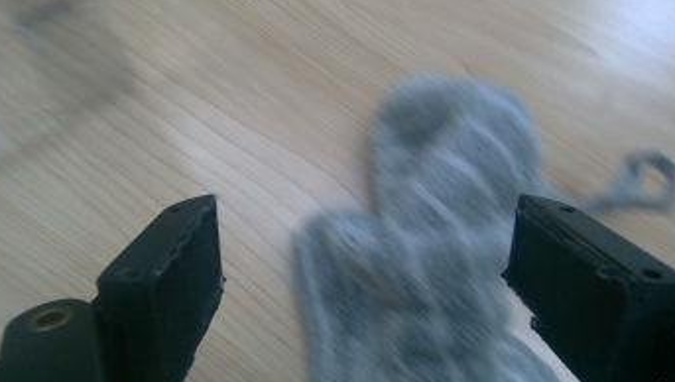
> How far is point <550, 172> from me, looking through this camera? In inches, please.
It's roughly 8.2 in from the lens.
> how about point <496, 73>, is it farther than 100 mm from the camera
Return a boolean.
True
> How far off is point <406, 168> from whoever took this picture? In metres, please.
It's roughly 0.200 m from the lens.
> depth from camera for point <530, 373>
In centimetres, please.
Estimated at 16.6 cm.
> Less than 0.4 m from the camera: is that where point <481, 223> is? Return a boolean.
True
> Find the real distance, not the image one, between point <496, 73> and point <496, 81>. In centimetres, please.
My estimate is 0.6 cm.
